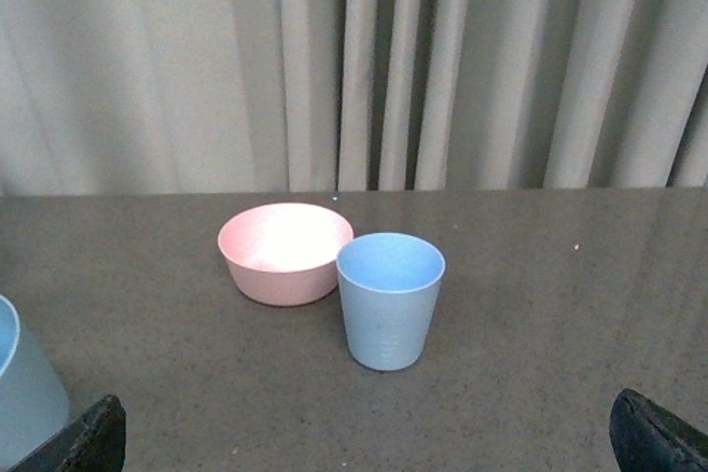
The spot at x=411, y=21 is 19.2 cm above the table.
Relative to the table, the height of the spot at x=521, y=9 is 19.9 cm.
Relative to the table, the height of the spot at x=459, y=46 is 16.7 cm.
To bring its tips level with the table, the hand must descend 22.9 cm.
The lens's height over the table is 30.3 cm.
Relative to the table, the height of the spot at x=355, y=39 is 17.6 cm.
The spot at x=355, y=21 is 19.4 cm above the table.
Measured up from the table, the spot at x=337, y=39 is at 17.2 cm.
